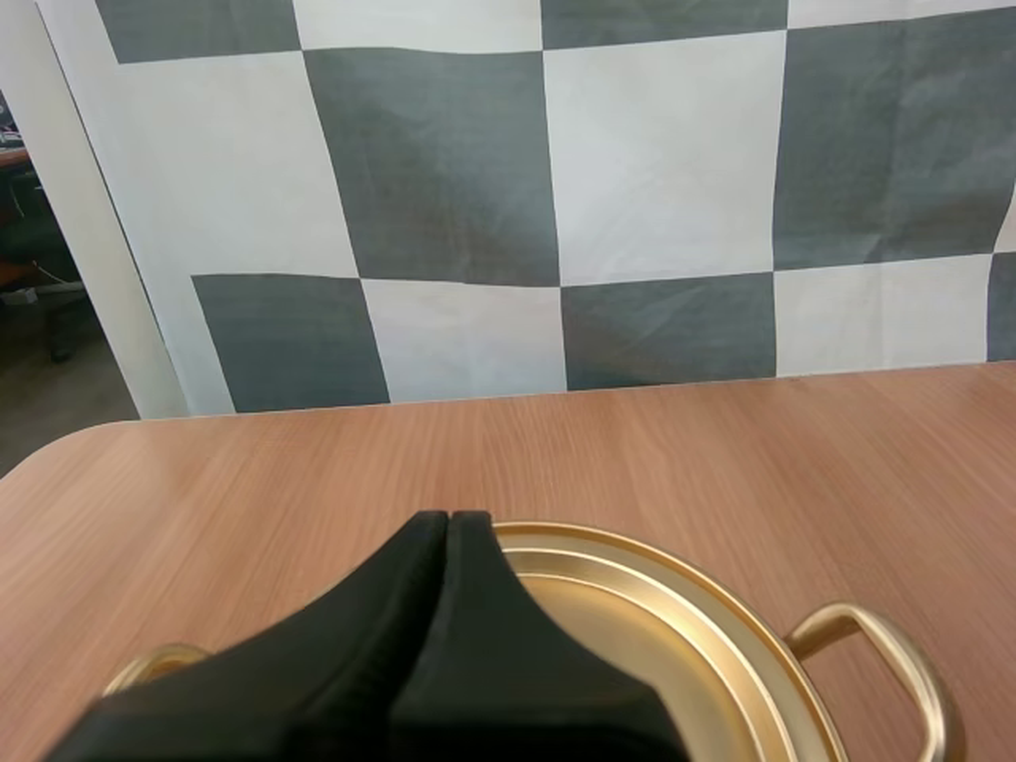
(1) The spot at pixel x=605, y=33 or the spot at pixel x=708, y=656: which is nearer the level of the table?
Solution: The spot at pixel x=708, y=656
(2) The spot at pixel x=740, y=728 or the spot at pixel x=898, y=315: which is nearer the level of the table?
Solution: The spot at pixel x=898, y=315
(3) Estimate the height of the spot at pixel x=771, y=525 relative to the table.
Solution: 0.0 cm
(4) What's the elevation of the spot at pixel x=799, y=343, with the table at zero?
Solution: 2.1 cm
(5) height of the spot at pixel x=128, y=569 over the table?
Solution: 0.0 cm
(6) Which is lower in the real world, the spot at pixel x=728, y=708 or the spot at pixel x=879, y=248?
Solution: The spot at pixel x=728, y=708
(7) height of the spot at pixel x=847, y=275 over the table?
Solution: 6.7 cm
